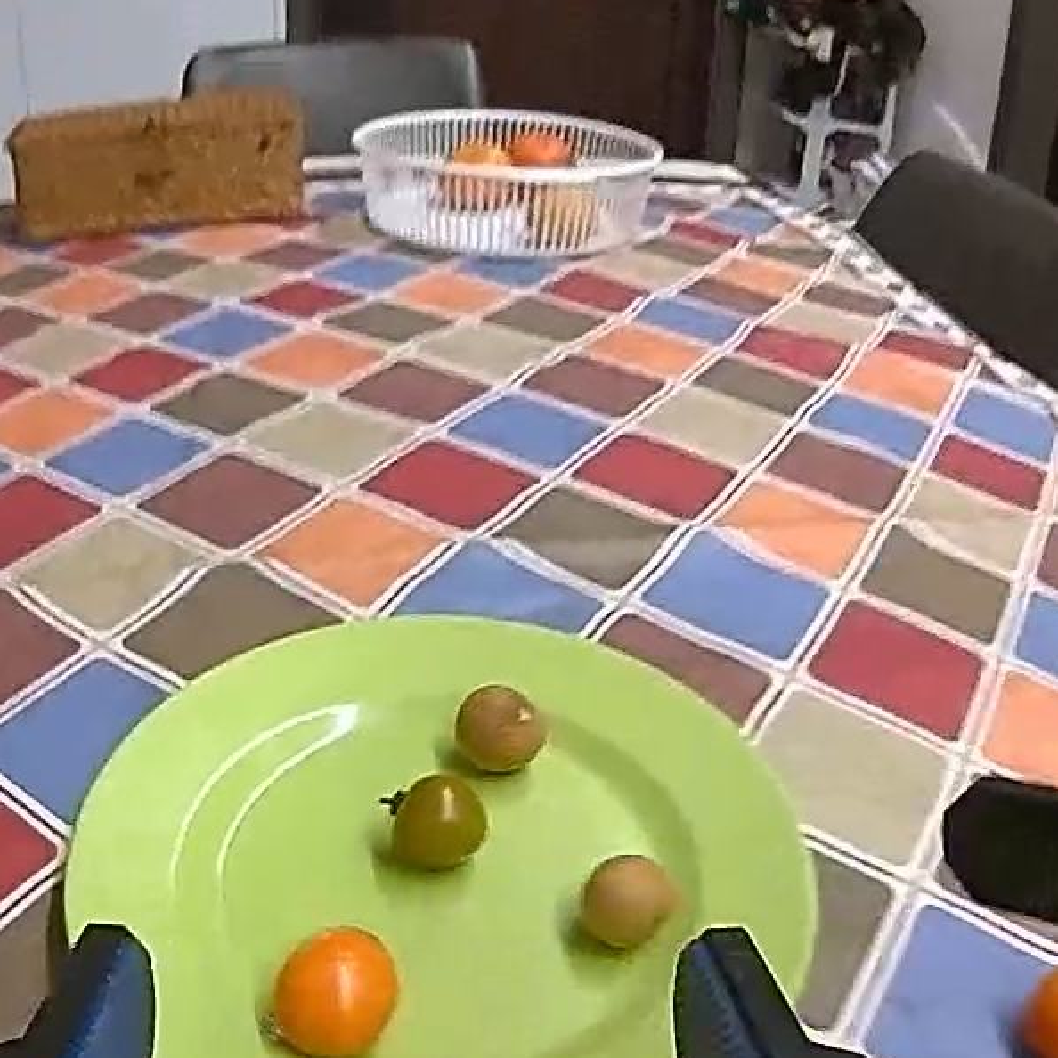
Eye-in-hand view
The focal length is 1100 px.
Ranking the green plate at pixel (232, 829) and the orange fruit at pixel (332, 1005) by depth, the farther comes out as the green plate.
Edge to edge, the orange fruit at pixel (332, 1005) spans 30 mm.
